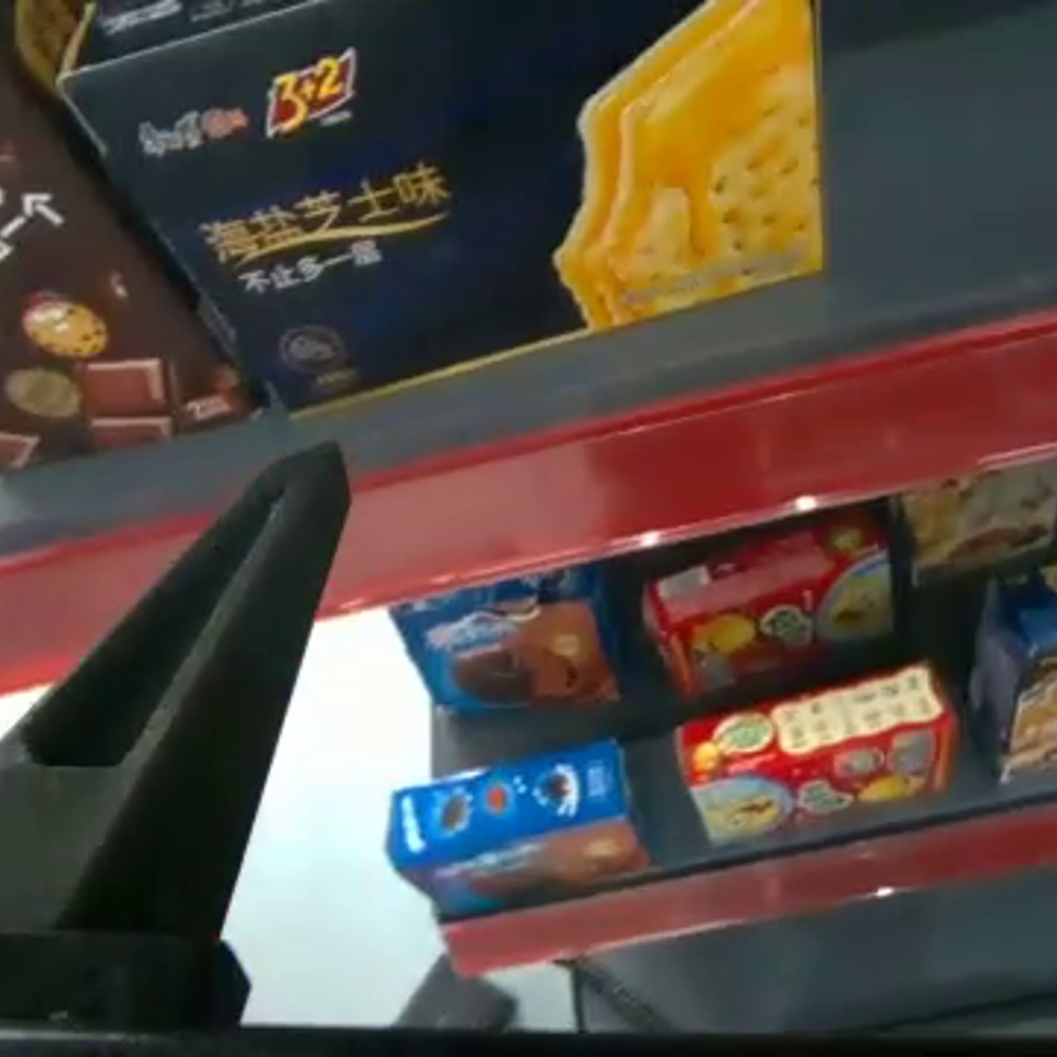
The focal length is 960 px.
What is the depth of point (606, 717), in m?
0.645
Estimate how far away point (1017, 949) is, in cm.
95.7
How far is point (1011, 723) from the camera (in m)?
0.513
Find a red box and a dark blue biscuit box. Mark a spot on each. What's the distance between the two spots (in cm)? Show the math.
Red box: pixel (803, 758), depth ≈ 52.1 cm
Dark blue biscuit box: pixel (515, 832), depth ≈ 52.0 cm
Offset in the image plane ≈ 16.1 cm
Depth offset = 52.1 − 52.0 = 0.1 cm
Distance = √(offset in the image plane² + depth offset²) = √(16.1² + 0.1²) = 16.1 cm
